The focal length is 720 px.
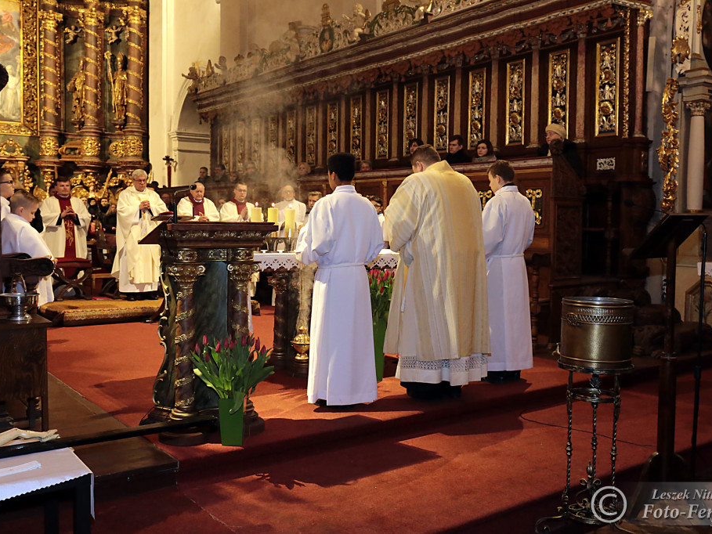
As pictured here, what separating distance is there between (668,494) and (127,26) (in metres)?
14.3

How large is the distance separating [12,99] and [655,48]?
11.8m

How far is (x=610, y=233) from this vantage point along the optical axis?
824cm

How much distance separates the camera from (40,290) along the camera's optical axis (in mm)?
7133

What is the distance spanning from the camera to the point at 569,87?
863 centimetres

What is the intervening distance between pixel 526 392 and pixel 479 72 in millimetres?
5588

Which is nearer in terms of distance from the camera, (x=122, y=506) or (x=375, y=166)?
(x=122, y=506)

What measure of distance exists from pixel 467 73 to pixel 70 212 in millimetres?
6270

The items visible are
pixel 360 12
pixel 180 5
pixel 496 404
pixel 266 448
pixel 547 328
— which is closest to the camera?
pixel 266 448

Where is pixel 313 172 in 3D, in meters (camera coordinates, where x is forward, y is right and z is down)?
(12.58, -0.74, -1.65)

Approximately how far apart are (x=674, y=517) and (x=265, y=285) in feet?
26.6

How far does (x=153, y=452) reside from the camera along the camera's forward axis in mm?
3854

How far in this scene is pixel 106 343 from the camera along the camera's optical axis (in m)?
7.50

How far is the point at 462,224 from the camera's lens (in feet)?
16.9

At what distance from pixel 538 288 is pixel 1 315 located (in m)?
4.98

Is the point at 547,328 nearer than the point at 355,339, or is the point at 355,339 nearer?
the point at 355,339

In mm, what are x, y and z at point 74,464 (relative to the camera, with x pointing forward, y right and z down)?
(2369, -929, 653)

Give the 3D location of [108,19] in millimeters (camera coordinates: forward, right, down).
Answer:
(15076, -5203, -5211)

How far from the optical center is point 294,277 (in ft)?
20.3

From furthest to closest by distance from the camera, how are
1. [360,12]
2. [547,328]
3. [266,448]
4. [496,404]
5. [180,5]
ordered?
[180,5], [360,12], [547,328], [496,404], [266,448]

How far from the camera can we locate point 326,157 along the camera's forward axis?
12357 millimetres

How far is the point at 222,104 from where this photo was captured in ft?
48.5

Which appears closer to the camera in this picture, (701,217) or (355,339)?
(701,217)
